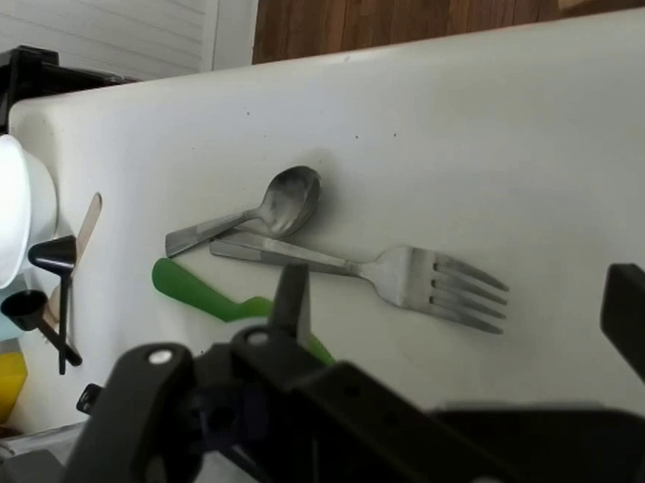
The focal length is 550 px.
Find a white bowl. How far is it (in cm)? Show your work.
Location: (13, 211)
Endpoints: (12, 280), (20, 143)
Apparent size = √((20 − 12)² + (280 − 143)²) = 137 px
True size ≈ 11.7 cm
Depth = focal length × true size / apparent size = 550 × 11.7 / 137 = 47.0 cm
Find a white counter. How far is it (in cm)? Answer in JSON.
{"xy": [583, 133], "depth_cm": 18.9}
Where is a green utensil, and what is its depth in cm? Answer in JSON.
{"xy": [195, 289], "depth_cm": 33.6}
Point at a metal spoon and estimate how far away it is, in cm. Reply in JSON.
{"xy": [293, 199], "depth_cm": 27.0}
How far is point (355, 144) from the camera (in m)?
0.26
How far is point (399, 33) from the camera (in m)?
1.48
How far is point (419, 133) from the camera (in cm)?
23.4
